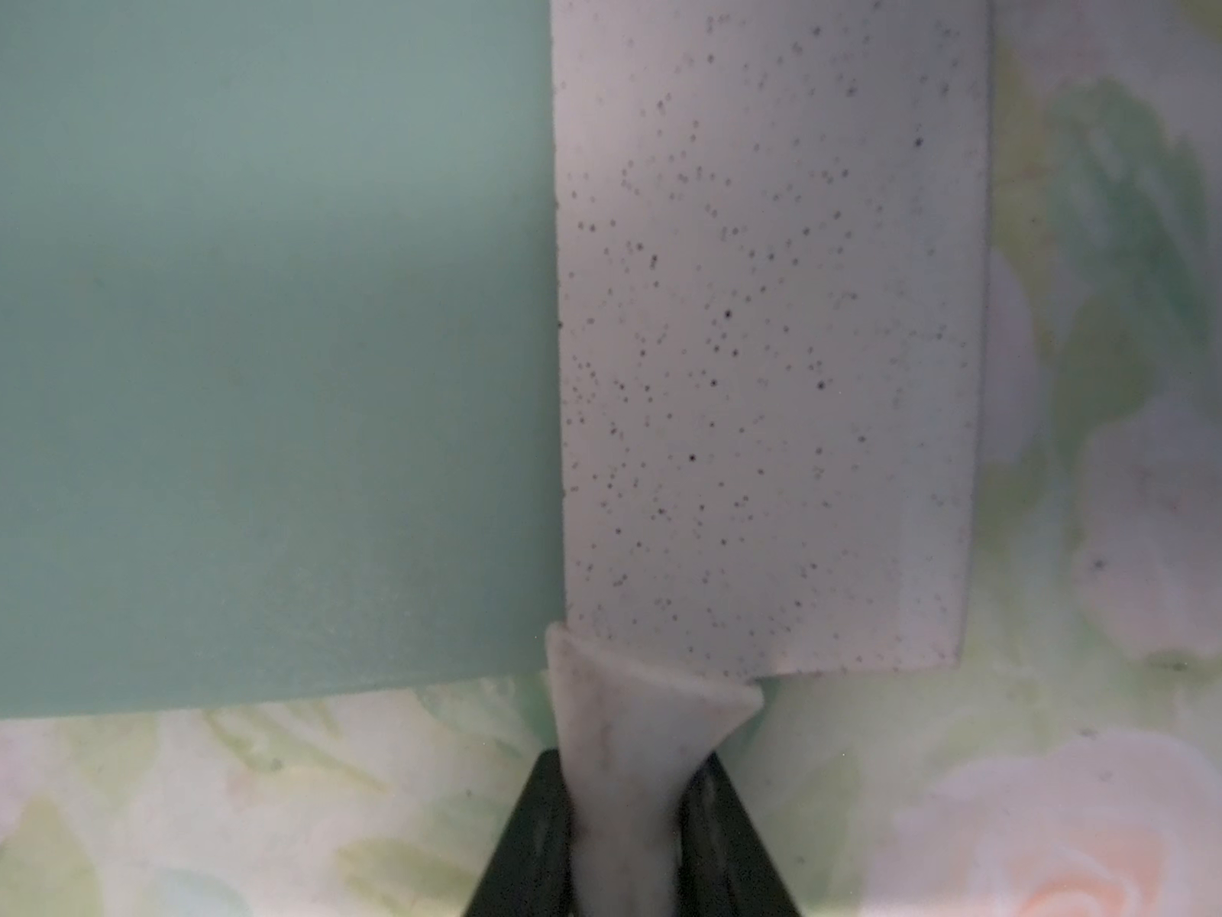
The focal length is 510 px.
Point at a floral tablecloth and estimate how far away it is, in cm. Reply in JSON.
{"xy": [1158, 491], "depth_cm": 9.1}
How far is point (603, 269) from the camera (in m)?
0.088
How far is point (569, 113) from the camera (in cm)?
8.4
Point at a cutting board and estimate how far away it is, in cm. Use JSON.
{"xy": [192, 319], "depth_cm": 8.7}
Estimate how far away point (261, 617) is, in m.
0.094
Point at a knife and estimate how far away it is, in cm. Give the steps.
Position in the image: (769, 334)
Edges: (560, 340), (981, 340)
Apparent span = 981 − 560 = 421 px
Actual span ≈ 7.3 cm
Depth = focal length × actual span ÷ apparent span = 510 × 7.3 ÷ 421 = 8.8 cm
